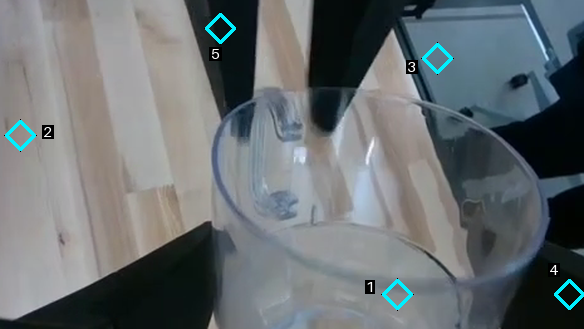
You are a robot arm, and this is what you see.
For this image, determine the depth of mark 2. 38.1 centimeters
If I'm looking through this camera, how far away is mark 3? 180.1 centimeters
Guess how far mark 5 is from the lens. 9.3 centimeters
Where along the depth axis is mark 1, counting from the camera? 6.6 centimeters
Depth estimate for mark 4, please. 6.8 centimeters
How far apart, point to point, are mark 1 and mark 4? 3.1 centimeters
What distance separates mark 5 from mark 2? 37.1 centimeters
